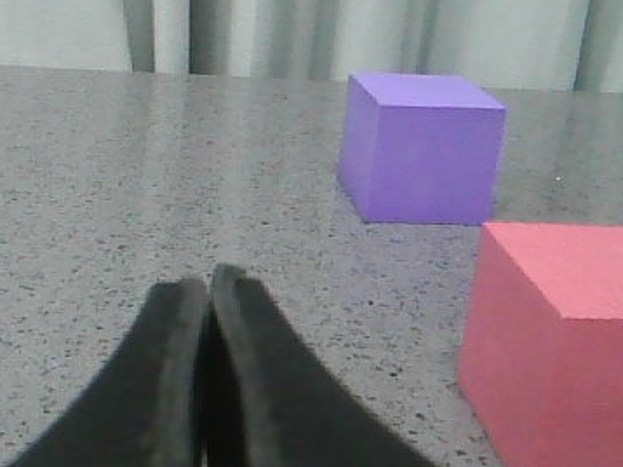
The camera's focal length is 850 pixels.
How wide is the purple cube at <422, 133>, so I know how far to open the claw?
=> 3.1 inches
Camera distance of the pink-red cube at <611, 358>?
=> 8.8 inches
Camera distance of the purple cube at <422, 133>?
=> 15.7 inches
